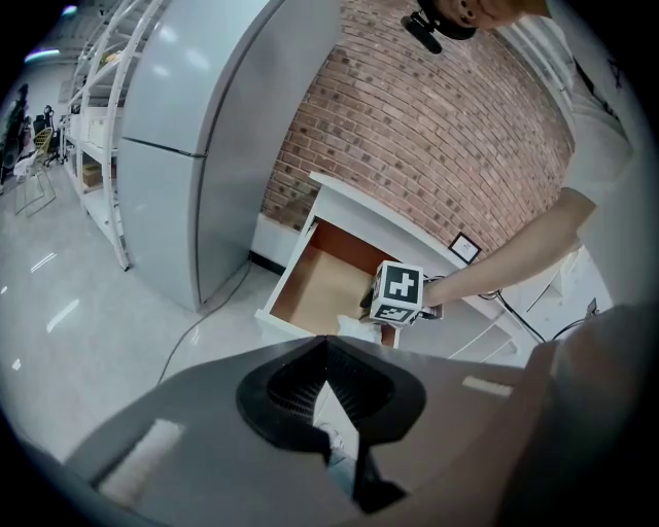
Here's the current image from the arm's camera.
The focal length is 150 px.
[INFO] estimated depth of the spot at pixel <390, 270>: 9in
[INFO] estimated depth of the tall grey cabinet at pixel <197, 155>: 11in
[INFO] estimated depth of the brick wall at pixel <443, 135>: 23in
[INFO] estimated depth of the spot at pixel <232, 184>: 19in
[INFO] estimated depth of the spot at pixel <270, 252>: 40in
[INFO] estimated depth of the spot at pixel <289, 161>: 30in
